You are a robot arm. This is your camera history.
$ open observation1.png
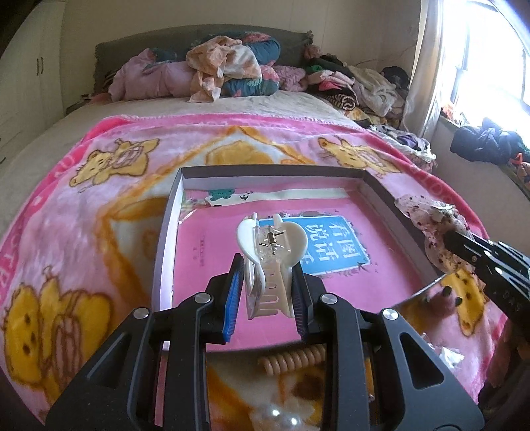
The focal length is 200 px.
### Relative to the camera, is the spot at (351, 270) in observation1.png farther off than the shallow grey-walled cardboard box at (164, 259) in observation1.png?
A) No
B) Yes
B)

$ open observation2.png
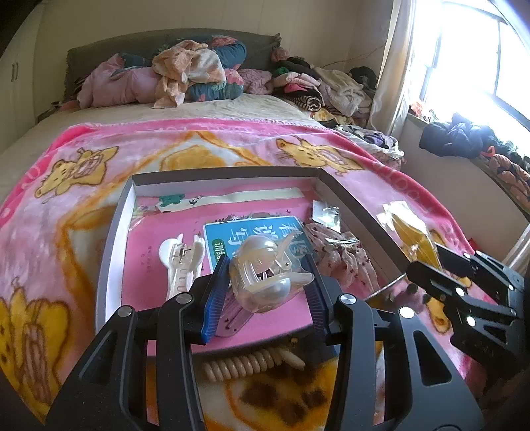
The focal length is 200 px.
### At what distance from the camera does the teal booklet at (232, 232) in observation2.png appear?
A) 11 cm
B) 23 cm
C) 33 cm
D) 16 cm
B)

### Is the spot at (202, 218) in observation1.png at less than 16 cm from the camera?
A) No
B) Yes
A)

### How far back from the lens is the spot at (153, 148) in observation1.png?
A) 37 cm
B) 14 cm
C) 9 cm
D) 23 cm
A)

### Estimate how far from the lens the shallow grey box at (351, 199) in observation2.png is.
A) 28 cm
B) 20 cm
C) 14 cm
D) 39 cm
A)

